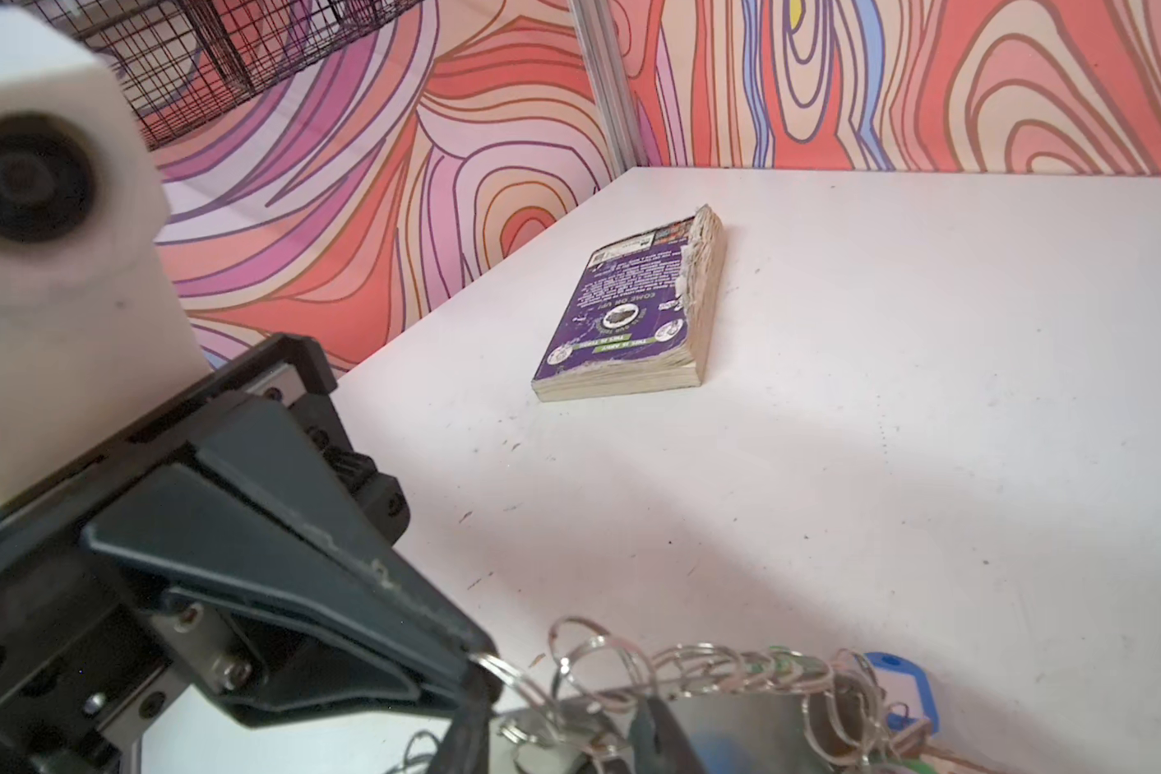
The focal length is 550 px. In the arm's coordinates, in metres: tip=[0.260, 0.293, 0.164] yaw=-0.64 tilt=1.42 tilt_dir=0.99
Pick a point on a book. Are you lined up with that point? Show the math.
Book: at (631, 339)
Where the gripper would land if lowered straight down: (578, 772)
Error right in the picture ≈ 0.021 m
Error up in the picture ≈ 0.316 m
Picture right, in the arm's axes = (cos(yaw), sin(yaw)) = (cos(-0.64), sin(-0.64)) = (0.802, -0.597)
Picture up, in the arm's axes = (-sin(yaw), cos(yaw)) = (0.597, 0.802)
Move = error right × picture right + error up × picture up = 0.021 × (0.802, -0.597) + 0.316 × (0.597, 0.802) = (0.205, 0.241) m
New position = tip + move = (0.260, 0.293) + (0.205, 0.241) = (0.465, 0.534) m
Length of the move = √(0.205² + 0.241²) = 0.316 m
Lined up (within 0.02 m)? 0.316 ≥ 0.02, so no
